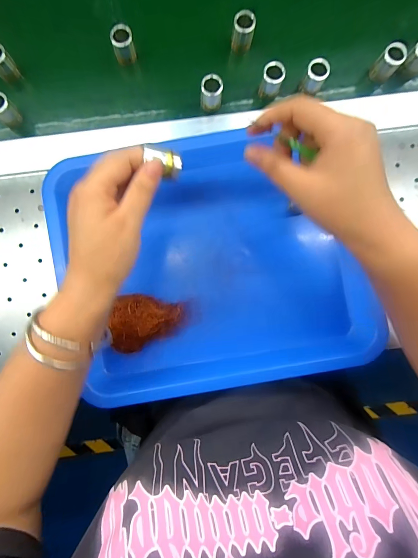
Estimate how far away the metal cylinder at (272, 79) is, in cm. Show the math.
Edges: (277, 60), (268, 98)
Physical span ≈ 4.3 cm
Span in pixels = √((277 - 268)² + (98 - 60)²) = 39 px
Focal length ≈ 290 px
Depth = focal length × physical span / span in pixels = 290 × 4.3 / 39 = 32.0 cm
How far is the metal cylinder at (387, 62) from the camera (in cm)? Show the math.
Edges: (403, 43), (373, 81)
Physical span ≈ 5.4 cm
Span in pixels = √((403 - 373)² + (81 - 43)²) = 48 px
Depth = focal length × physical span / span in pixels = 290 × 5.4 / 48 = 32.6 cm
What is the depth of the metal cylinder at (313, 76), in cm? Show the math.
Edges: (323, 57), (310, 94)
Physical span ≈ 4.3 cm
Span in pixels = √((323 - 310)² + (94 - 57)²) = 39 px
Depth = focal length × physical span / span in pixels = 290 × 4.3 / 39 = 32.0 cm
